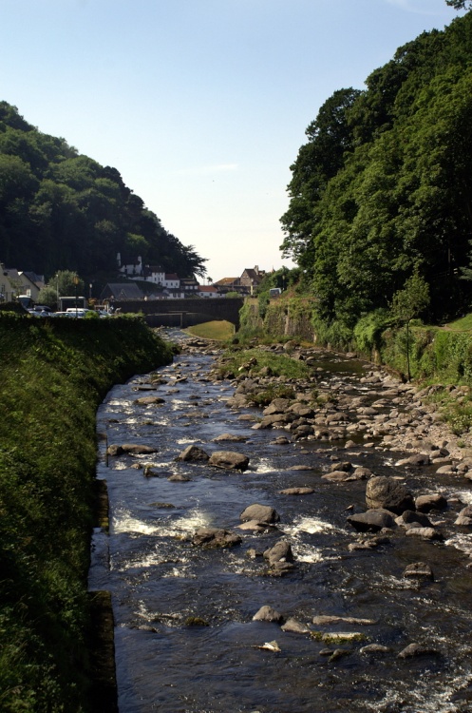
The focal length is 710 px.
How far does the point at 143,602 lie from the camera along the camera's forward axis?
15414mm

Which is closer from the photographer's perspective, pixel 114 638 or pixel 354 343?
pixel 114 638

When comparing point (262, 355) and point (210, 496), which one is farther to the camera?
point (262, 355)

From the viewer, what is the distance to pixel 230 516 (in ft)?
70.1

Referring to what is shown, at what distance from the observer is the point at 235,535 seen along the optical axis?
19.3m

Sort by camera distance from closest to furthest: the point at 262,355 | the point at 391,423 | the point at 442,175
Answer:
1. the point at 391,423
2. the point at 442,175
3. the point at 262,355

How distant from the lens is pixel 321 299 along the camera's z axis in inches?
3031

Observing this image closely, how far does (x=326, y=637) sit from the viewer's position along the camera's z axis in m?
13.9

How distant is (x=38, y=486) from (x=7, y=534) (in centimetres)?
377

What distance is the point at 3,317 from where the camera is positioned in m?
40.2

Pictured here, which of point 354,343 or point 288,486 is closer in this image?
point 288,486

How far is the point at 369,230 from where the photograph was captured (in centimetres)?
6184

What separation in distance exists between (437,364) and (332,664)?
112 feet

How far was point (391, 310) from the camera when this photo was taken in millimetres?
59500

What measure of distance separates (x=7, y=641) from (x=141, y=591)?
5.77 meters

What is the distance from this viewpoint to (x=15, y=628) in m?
10.8

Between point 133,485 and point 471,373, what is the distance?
2148 cm

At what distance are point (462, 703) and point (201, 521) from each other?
1029cm

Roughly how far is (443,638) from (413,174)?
48.8 meters

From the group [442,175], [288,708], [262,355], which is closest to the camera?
[288,708]

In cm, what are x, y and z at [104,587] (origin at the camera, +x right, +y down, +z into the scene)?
(-296, 522, 1595)

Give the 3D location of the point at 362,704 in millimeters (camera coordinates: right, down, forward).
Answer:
(2108, 5810, 11781)

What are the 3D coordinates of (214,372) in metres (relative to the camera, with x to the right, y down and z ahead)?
(-1.95, 1.40, 62.94)
